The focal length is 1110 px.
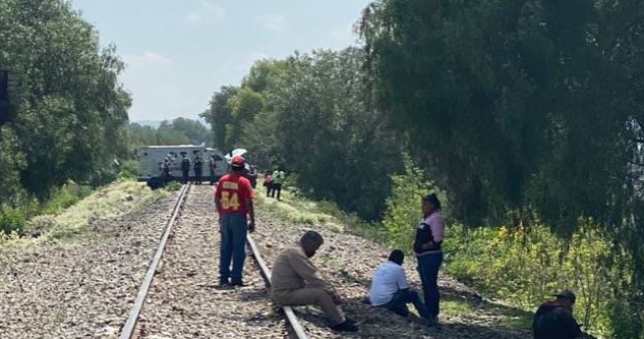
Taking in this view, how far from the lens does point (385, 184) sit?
60772mm

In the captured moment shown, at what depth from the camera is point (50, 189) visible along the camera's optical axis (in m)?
57.1

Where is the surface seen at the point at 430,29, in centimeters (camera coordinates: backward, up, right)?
(-1655, 209, 162)

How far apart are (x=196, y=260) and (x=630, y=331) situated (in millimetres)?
7848

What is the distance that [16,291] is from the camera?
17.9m

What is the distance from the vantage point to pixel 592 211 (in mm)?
15744

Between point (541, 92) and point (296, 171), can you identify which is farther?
point (296, 171)

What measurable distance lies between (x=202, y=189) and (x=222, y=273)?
36921mm

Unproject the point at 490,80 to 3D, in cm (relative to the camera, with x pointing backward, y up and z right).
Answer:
(-1579, 126, 240)

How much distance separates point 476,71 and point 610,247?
343cm

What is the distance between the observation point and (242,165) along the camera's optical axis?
16.1 metres

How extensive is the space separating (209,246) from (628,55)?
10.4 meters

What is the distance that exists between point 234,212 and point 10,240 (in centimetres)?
1581

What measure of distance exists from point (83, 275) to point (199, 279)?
249cm

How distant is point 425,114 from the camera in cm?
1669

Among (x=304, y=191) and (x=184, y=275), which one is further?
(x=304, y=191)

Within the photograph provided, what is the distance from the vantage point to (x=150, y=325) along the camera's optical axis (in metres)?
12.5

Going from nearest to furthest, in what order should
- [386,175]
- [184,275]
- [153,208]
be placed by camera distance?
[184,275] → [153,208] → [386,175]

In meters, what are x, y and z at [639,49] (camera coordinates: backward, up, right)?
(-15.99, 1.72, 4.55)

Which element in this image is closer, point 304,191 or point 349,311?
point 349,311

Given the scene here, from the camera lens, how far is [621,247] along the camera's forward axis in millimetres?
16404

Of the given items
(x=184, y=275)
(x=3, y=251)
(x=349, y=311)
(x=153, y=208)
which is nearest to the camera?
(x=349, y=311)

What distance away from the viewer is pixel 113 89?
65.9m
